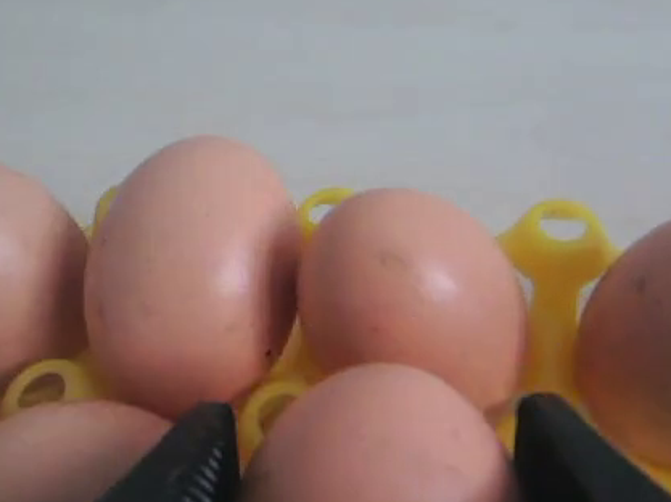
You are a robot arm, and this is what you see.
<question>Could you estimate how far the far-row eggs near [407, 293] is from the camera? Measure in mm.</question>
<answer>133 mm.</answer>
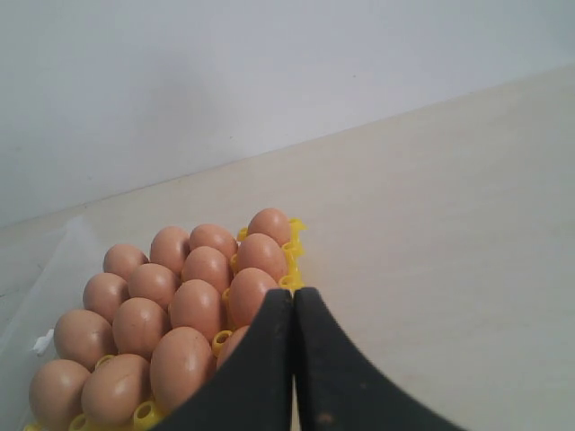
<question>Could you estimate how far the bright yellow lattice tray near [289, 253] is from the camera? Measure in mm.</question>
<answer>392 mm.</answer>
